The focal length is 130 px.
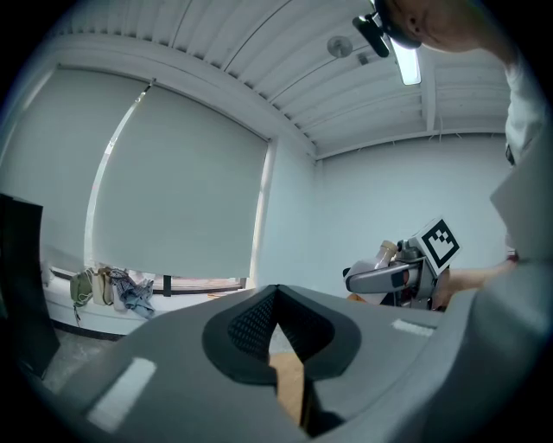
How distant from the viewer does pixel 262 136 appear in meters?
1.723

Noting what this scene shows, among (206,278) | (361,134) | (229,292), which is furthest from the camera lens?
(361,134)

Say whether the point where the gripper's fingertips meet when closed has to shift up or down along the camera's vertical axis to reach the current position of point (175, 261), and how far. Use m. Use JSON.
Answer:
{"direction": "down", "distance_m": 0.336}

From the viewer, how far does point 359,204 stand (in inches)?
67.87

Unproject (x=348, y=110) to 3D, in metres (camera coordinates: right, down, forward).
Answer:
(0.991, -1.509, 1.322)

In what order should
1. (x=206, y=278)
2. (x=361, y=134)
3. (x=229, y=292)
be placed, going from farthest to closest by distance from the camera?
1. (x=361, y=134)
2. (x=229, y=292)
3. (x=206, y=278)

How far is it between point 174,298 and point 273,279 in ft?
3.747

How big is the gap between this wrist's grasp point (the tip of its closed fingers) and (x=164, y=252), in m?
1.366

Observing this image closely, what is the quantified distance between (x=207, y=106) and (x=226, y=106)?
23.6 centimetres

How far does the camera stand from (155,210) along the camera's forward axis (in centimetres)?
93.0

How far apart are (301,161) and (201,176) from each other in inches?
61.98

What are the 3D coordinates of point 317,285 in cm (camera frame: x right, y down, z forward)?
(67.5, 106.0, 193.7)

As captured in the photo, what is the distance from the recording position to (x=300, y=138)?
6.194 feet

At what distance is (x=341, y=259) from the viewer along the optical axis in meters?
1.767

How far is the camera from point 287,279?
176.0cm

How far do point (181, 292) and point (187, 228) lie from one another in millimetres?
694

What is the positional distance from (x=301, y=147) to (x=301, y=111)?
0.599m

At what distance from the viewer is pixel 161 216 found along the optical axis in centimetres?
96.1

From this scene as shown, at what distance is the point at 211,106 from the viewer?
3.896 feet

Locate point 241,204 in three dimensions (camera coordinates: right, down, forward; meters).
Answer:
(-0.410, -0.193, 1.517)

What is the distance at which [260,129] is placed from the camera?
1642 millimetres

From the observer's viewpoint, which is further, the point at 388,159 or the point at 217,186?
the point at 388,159

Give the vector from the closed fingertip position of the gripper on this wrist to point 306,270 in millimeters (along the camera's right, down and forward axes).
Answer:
(498, 773, 1954)

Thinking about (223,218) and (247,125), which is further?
(247,125)

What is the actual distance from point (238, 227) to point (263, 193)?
0.544 meters

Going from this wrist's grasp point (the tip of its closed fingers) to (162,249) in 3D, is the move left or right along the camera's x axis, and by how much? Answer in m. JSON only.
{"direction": "left", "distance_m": 1.051}
